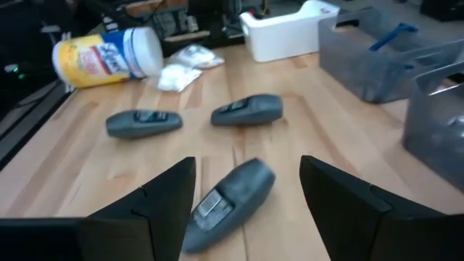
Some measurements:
The white packet at pixel x=196, y=56 — real length?
A: 0.15 metres B: 0.11 metres

B

What is the distance between the camera and the white packet at pixel x=196, y=56?
A: 1.05 metres B: 0.37 metres C: 0.52 metres D: 0.74 metres

C

What's the distance to the white plastic bin from the camera position?
A: 0.49 metres B: 0.25 metres C: 0.06 metres D: 0.13 metres

A

